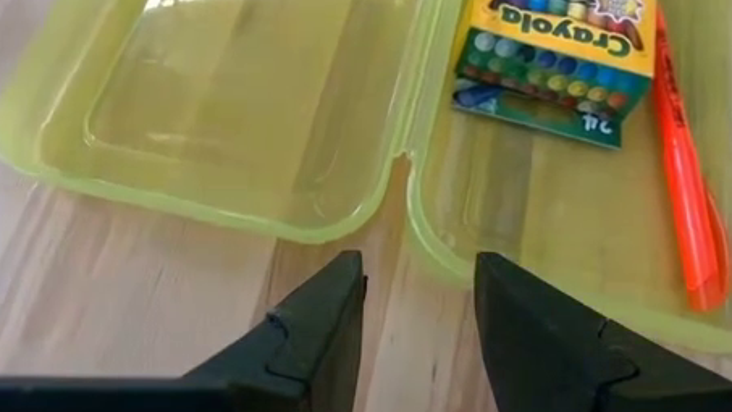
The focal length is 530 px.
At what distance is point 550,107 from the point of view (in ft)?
0.684

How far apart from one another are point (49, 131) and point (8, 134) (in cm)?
1.4

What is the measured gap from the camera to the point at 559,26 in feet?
0.631

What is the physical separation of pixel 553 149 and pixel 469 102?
0.125 ft

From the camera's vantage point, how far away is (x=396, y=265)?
0.183 metres

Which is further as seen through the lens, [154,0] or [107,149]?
[154,0]

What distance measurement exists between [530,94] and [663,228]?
2.84 inches

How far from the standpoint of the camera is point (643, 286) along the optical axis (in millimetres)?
187

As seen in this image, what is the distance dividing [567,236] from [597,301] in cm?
2.5

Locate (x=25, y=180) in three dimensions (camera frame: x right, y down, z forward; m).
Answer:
(-0.118, -0.009, 0.183)

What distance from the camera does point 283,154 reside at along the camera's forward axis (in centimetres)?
19.4

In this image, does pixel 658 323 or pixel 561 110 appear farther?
pixel 561 110

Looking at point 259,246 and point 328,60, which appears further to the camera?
point 328,60

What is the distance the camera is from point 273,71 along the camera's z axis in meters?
0.206

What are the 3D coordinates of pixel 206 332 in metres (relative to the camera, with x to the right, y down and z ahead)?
(-0.051, 0.040, 0.170)

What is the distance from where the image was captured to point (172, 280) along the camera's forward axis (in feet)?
0.575

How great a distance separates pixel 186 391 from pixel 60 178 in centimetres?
17.8

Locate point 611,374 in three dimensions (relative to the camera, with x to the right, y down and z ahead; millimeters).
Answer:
(28, 19, 60)

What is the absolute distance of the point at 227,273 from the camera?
0.581ft

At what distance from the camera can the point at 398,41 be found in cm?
21.7
